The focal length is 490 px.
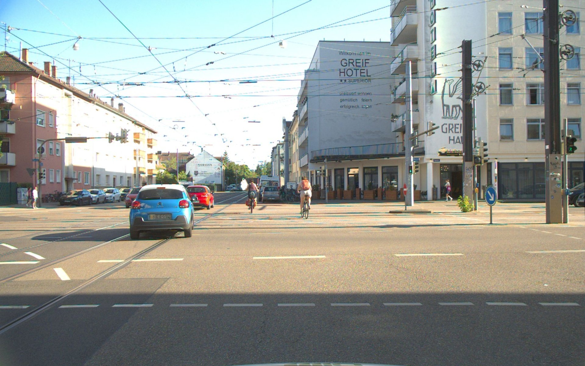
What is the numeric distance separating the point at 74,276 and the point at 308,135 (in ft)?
149

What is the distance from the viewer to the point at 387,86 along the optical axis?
2078 inches

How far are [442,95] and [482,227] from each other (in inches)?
1080

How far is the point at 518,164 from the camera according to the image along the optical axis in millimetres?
41323

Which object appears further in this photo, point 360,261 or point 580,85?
point 580,85

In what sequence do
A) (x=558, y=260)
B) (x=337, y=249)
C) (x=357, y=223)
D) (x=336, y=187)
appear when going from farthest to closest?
(x=336, y=187), (x=357, y=223), (x=337, y=249), (x=558, y=260)

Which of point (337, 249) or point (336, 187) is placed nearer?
point (337, 249)

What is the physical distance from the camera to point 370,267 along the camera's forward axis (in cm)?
887

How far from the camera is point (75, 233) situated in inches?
601

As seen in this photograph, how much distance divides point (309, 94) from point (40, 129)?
27.3 m

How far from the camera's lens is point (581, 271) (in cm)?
845

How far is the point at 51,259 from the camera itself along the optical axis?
9885 millimetres

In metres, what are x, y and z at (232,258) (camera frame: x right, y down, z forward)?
(-1.31, 1.50, 9.96)

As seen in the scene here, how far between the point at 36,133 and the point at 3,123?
2.83m

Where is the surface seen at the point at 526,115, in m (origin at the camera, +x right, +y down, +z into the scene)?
(19.05, -5.13, 40.89)

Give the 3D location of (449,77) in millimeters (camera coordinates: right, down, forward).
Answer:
(12671, -8181, 41026)

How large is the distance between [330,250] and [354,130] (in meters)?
42.3

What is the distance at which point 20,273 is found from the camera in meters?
8.25

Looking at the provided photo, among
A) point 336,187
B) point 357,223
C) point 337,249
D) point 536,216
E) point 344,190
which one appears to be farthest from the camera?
point 336,187

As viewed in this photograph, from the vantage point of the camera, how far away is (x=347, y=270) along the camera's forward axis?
27.8 feet

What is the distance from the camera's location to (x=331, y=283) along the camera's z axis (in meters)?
7.43

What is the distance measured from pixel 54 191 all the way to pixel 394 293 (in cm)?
5212

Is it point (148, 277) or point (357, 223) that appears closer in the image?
point (148, 277)
